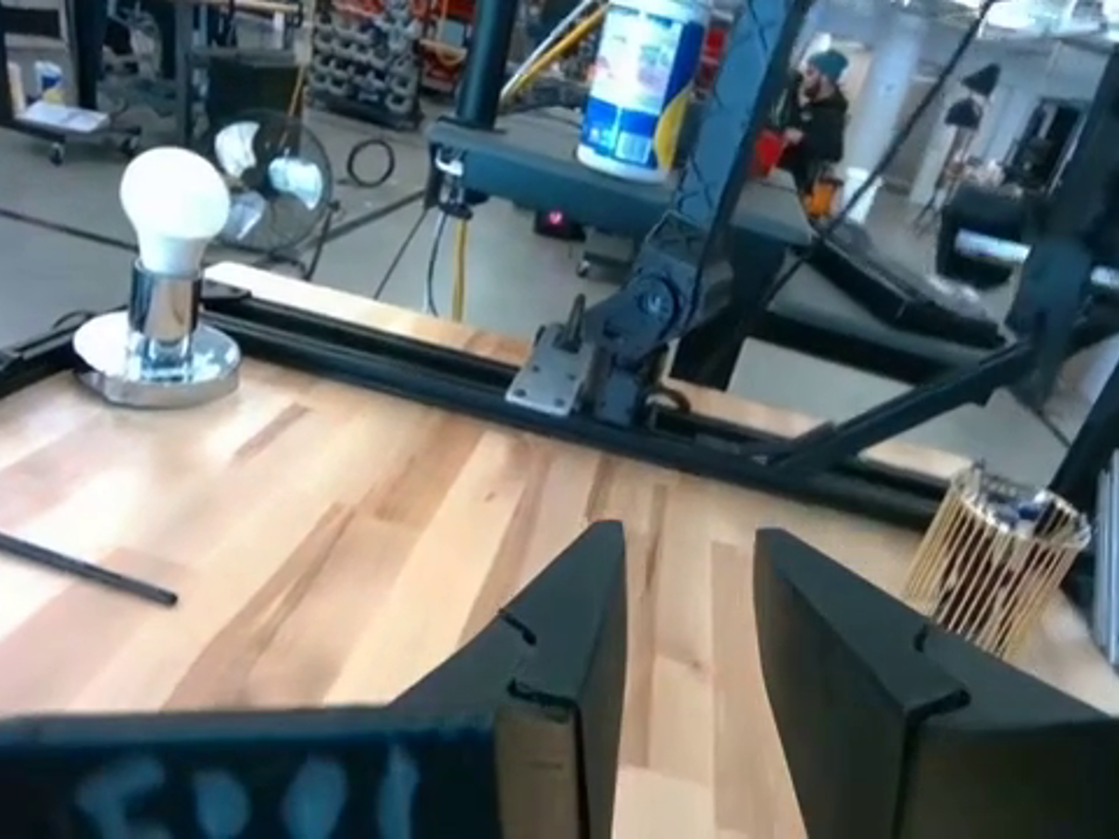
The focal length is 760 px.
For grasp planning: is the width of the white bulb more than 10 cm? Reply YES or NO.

NO.

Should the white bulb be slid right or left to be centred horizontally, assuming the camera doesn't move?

right

